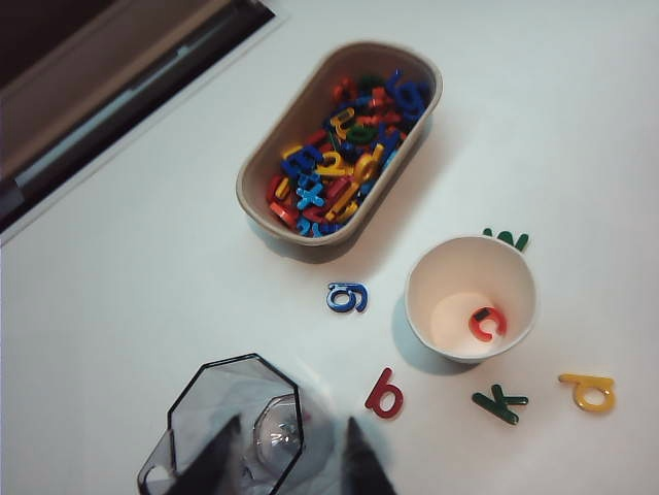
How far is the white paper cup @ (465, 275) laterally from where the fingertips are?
I'd say 3.7 inches right.

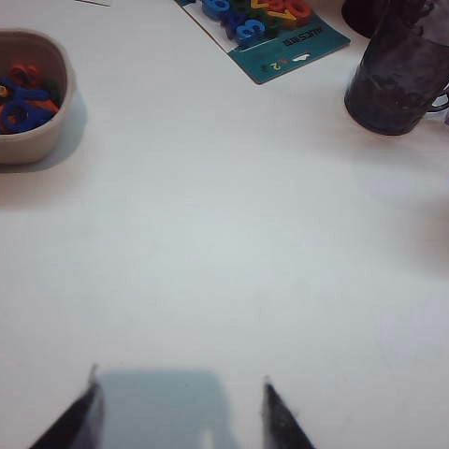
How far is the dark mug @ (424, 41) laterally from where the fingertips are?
I'd say 6.1 inches right.

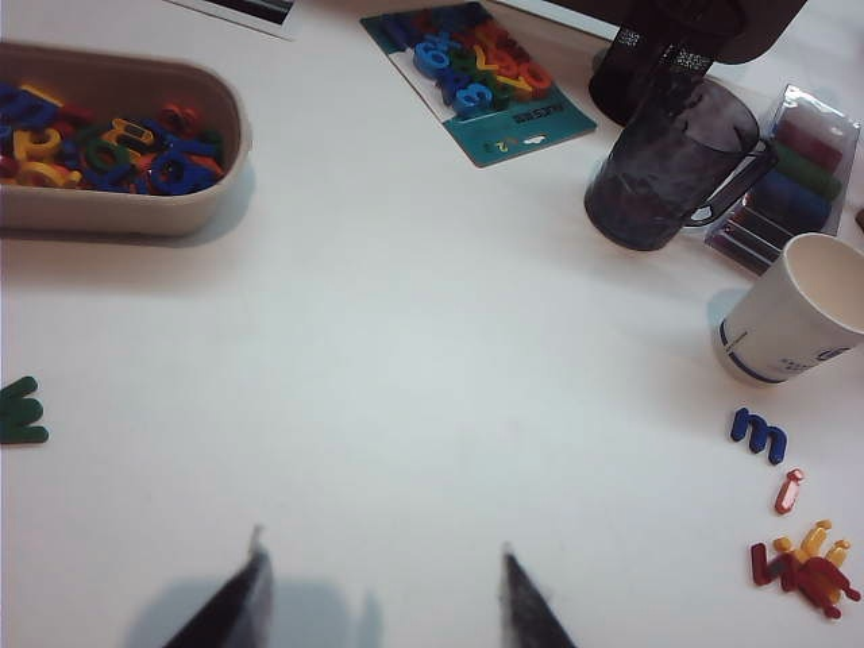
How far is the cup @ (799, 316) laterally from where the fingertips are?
I'd say 8.1 inches right.

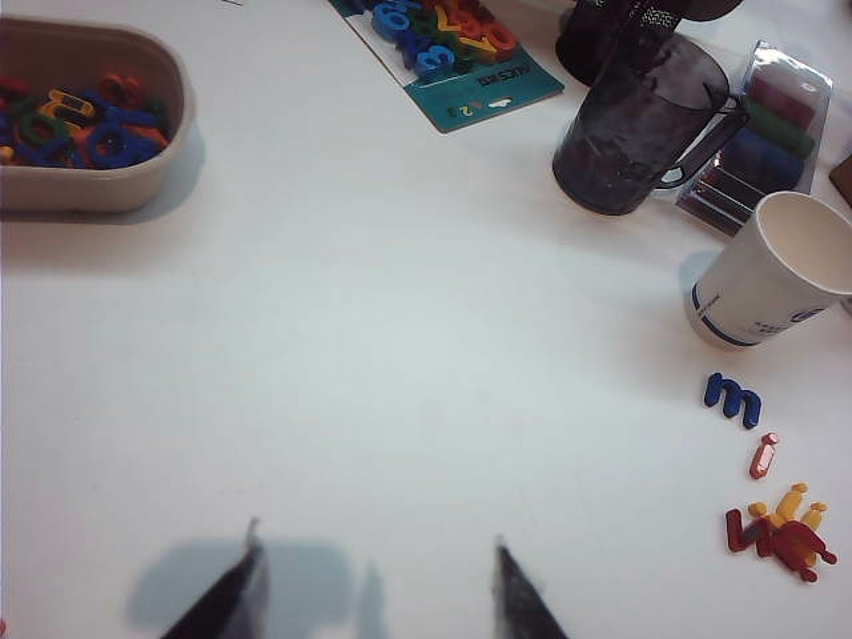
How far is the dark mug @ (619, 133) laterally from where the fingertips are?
I'd say 4.7 inches right.

